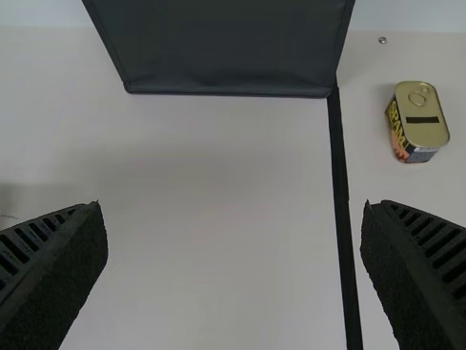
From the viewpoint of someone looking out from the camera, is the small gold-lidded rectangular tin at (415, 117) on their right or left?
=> Right
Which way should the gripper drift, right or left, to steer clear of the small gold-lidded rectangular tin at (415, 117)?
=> Left
